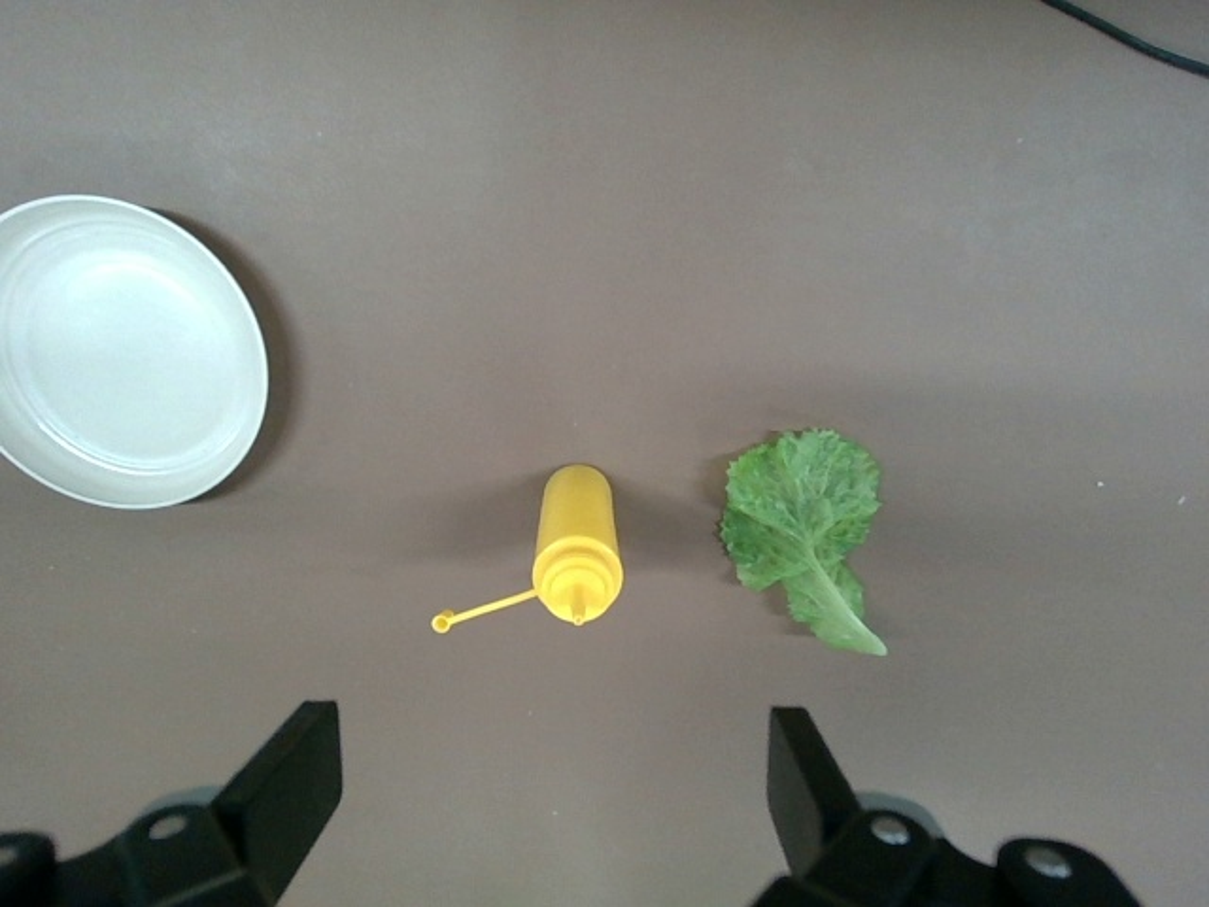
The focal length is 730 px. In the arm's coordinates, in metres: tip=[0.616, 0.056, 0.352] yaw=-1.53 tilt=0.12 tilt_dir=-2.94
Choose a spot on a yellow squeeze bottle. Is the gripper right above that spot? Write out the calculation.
Yellow squeeze bottle: pixel (577, 565)
Spot straight below the gripper: (577, 424)
Offset right in the image ≈ 0.001 m
Offset up in the image ≈ -0.043 m
Image right, in the arm's axes = (cos(yaw), sin(yaw)) = (cos(-1.53), sin(-1.53)) = (0.041, -0.999)
Image up, in the arm's axes = (-sin(yaw), cos(yaw)) = (0.999, 0.041)
Move = offset right × image right + offset up × image up = 0.001 × (0.041, -0.999) + (-0.043) × (0.999, 0.041) = (-0.043, -0.003) m
Goal = tip + move = (0.616, 0.056) + (-0.043, -0.003) = (0.573, 0.053) m
Length of the move = √((-0.043)² + (-0.003)²) = 0.043 m
Lined up (within 0.02 m)? 0.043 ≥ 0.02, so no
